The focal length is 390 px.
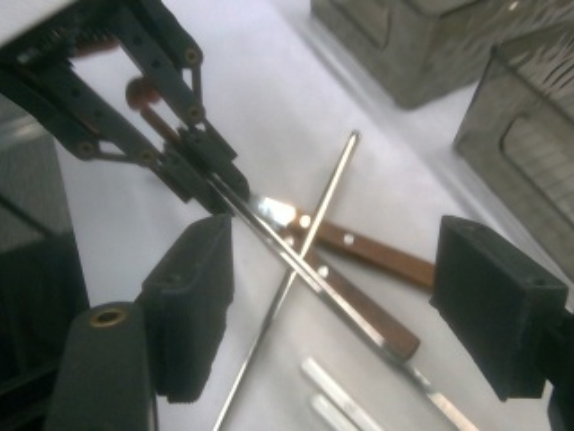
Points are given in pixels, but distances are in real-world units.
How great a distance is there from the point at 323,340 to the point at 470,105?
16.6cm

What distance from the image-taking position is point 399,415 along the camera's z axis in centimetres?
18.4

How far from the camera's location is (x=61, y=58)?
14.2 centimetres

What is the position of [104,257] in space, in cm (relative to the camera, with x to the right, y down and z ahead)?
(-10.9, 2.5, 23.6)

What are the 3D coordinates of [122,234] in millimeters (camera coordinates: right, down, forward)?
(-101, 12, 244)

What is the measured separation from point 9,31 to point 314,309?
6.90 inches

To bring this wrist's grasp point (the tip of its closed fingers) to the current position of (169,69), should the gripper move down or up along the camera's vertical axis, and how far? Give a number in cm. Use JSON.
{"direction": "up", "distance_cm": 6.6}

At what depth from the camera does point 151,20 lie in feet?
0.50

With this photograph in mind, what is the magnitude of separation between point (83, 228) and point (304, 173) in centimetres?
14.5

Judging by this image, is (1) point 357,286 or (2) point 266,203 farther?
(2) point 266,203

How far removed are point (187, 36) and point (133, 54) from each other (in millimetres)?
22

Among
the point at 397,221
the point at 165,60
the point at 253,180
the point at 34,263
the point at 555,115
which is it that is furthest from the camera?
the point at 34,263

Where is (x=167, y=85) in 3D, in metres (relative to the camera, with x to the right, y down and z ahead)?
(-0.049, -0.054, 0.164)

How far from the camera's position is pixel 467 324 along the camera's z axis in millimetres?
86

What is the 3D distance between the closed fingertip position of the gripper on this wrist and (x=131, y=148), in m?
0.10

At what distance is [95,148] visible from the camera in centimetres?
16.1

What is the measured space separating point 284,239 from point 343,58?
18.0 centimetres

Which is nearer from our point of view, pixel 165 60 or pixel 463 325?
pixel 463 325

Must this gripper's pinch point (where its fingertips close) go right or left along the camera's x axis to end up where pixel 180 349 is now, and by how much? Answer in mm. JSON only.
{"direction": "left", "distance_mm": 31}

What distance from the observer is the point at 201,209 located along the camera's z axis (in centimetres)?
25.3

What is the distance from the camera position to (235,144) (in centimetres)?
27.8

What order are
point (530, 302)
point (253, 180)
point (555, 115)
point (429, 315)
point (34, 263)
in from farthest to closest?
1. point (34, 263)
2. point (253, 180)
3. point (429, 315)
4. point (555, 115)
5. point (530, 302)

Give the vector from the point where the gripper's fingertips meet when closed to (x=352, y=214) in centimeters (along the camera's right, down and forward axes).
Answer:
(2.9, -0.7, 13.2)

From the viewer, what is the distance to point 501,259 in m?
0.08

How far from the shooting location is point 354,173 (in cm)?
26.1

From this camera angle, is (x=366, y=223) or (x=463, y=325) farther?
(x=366, y=223)

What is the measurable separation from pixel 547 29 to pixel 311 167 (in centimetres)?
15.7
